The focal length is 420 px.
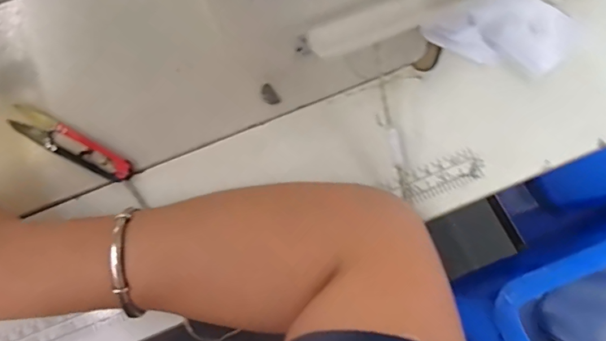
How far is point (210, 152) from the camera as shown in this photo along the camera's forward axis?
0.311m

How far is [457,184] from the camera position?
0.306 m

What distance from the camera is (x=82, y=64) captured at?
318 millimetres

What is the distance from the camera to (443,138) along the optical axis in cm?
31.5

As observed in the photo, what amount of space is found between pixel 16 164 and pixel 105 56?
4.04 inches

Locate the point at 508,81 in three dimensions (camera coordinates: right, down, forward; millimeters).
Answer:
(150, -65, 316)

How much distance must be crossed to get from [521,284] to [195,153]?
0.282 m

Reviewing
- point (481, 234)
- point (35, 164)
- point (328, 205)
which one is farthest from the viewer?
point (481, 234)

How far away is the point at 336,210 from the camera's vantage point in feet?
0.791

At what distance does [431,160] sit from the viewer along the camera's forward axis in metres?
0.311

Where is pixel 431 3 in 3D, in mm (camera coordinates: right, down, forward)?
(79, -103, 265)

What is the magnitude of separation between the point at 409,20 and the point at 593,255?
25.6 cm

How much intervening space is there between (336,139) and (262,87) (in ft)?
0.223

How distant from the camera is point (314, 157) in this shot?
31.8 cm

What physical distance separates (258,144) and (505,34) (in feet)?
0.655

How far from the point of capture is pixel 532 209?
2.031 ft

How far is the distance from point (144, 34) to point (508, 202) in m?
0.542

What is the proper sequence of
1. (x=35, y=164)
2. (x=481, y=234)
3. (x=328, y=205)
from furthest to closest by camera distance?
(x=481, y=234) → (x=35, y=164) → (x=328, y=205)

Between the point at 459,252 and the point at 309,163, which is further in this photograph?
the point at 459,252

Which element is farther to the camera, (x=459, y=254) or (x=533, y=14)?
(x=459, y=254)

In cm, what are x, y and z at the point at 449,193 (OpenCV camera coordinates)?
(10.3, 1.6, 30.4)

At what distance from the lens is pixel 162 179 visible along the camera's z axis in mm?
303

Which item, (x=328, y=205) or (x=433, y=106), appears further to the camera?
(x=433, y=106)
